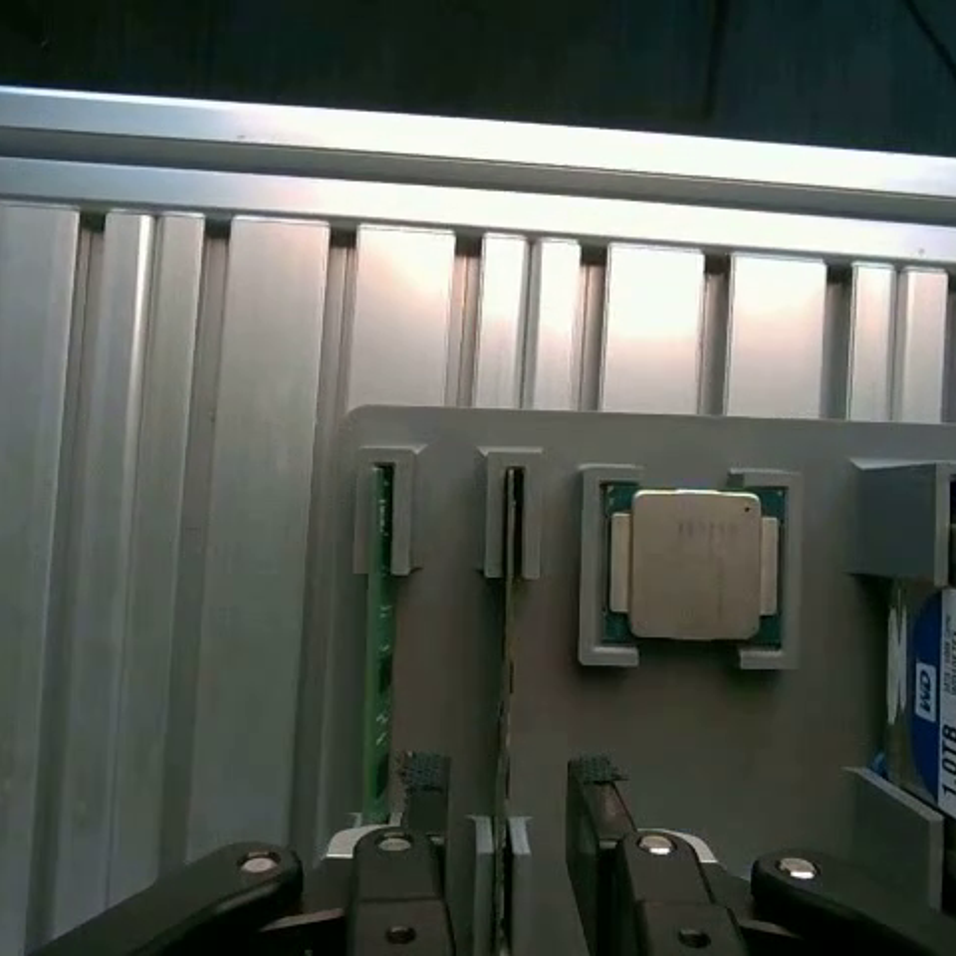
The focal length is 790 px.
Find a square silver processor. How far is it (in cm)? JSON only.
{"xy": [696, 538], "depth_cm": 22.7}
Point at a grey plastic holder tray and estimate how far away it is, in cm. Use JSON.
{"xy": [731, 751], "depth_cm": 24.0}
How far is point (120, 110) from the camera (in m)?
0.247
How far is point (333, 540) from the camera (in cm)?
24.5
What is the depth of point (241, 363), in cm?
24.6
